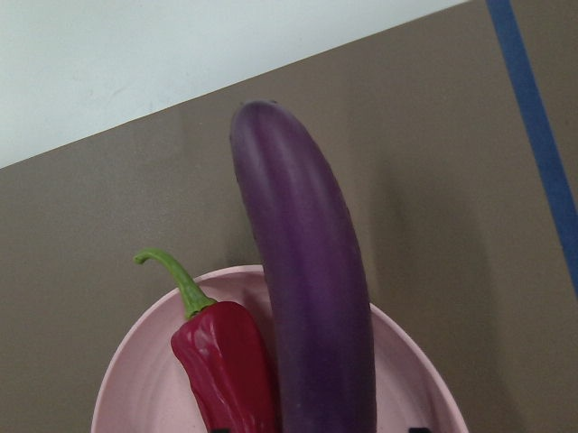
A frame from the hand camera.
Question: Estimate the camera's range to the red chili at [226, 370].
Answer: 0.192 m.

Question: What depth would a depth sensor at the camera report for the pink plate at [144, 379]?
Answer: 0.244 m.

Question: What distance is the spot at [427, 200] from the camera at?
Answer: 0.218 m.

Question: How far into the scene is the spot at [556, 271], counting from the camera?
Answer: 0.194 m.

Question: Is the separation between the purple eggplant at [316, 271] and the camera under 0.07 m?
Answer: No.

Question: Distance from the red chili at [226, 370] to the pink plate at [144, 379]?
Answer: 0.080 m.

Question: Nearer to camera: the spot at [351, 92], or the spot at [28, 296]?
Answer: The spot at [351, 92].

